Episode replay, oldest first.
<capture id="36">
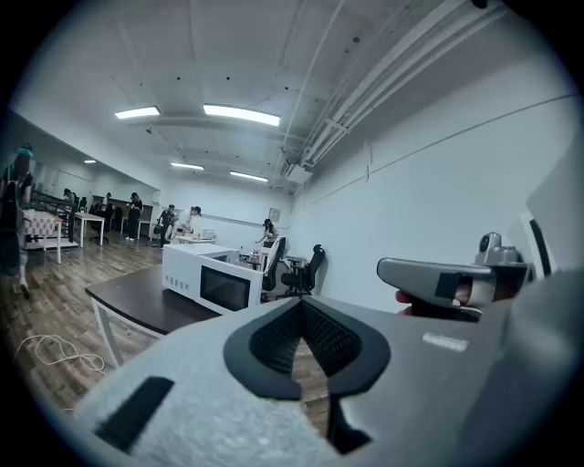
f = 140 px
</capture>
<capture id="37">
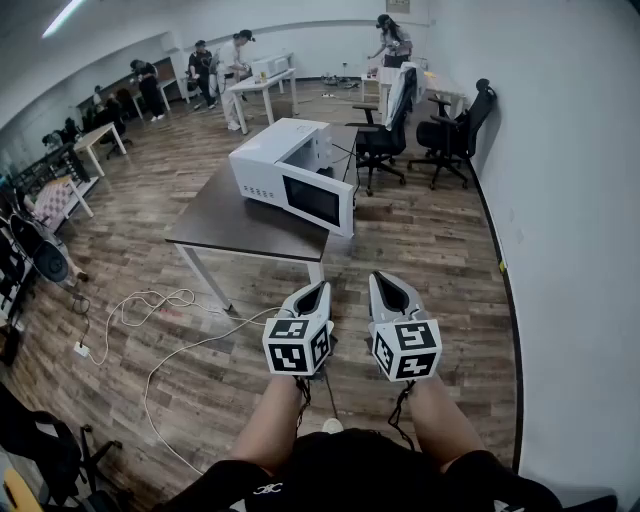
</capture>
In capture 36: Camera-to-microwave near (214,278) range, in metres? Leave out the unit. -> 0.56
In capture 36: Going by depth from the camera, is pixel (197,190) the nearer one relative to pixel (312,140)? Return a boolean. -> false
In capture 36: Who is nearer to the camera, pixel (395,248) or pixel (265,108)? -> pixel (395,248)
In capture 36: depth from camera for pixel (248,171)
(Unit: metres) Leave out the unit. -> 4.73
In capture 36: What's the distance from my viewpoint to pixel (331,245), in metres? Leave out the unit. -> 2.37
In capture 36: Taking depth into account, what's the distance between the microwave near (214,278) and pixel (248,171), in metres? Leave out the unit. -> 5.02
